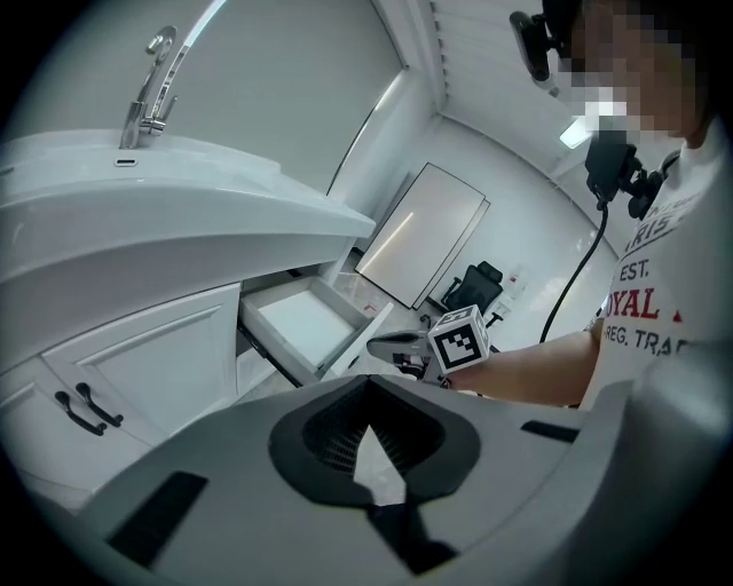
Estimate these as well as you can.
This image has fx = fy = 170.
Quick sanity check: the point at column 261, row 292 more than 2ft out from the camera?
no
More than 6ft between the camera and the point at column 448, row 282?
yes
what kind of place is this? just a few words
a white room with a sink
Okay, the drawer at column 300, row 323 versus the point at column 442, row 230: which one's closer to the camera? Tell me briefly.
The drawer at column 300, row 323, it seems.
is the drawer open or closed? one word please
open
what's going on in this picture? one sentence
a person in a white printed t-shirt is next to a white sink unit with a pulled-out drawer, and a hand-held device with a black and white marker cube is near the drawer.
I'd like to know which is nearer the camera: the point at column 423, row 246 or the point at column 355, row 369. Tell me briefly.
It looks like the point at column 355, row 369 is nearer.
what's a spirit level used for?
it's used to check whether a surface is perfectly horizontal or vertical.
